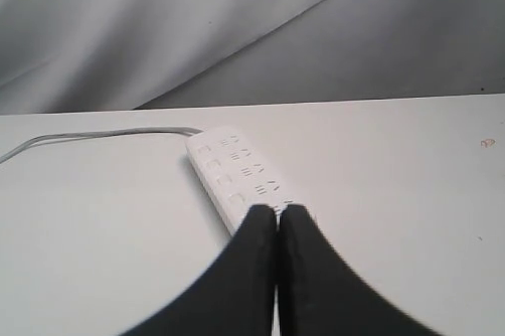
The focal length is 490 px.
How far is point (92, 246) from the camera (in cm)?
48.7
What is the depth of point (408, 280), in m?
0.387
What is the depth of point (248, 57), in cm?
101.3
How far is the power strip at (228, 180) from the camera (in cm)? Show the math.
Actual size ≈ 7.5 cm
Opposite edges: (207, 192), (266, 159)
Size in pixels = √((266 − 207)² + (192 − 159)²) = 68 px
Distance from the camera = focal length × actual size / size in pixels = 490 × 7.5 / 68 = 54.0 cm
